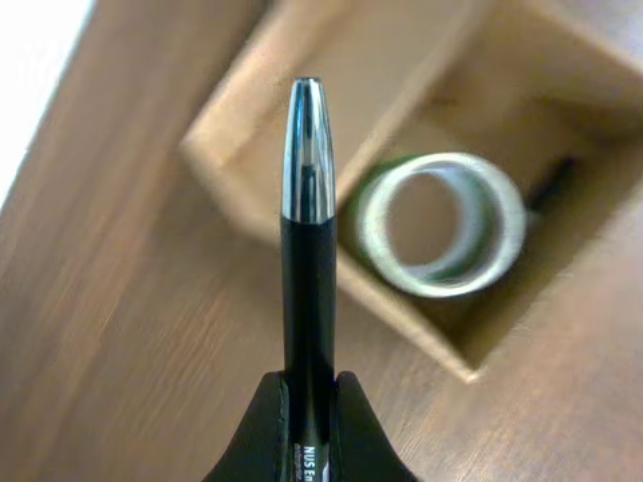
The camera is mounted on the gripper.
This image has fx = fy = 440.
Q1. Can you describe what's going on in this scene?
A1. A black gripper is holding a black pen with a shiny silver tip above a brown wood-grain surface. Behind it, out of focus, is an open tan box with a divider, holding a roll that looks like tape and a small dark item. A bright white area shows in the top left corner.

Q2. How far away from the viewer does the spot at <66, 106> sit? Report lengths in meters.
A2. approximately 0.390 m

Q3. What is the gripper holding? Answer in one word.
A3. Pen

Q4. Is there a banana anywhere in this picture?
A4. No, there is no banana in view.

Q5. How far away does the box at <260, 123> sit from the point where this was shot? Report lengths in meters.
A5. approximately 0.364 m

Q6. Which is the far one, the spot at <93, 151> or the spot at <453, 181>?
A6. the spot at <93, 151>

